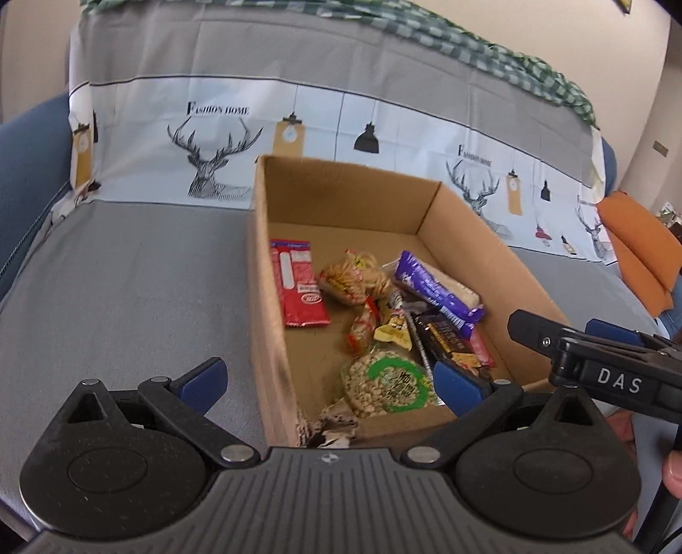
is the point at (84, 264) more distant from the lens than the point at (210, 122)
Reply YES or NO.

NO

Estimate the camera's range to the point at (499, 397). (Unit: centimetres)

roughly 8.3 centimetres

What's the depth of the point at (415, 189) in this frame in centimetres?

roughly 44.8 centimetres

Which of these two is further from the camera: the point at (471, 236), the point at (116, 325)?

the point at (471, 236)

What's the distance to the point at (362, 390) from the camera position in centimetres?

roughly 24.7 centimetres

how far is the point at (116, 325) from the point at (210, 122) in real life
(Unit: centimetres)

roughly 42.2 centimetres

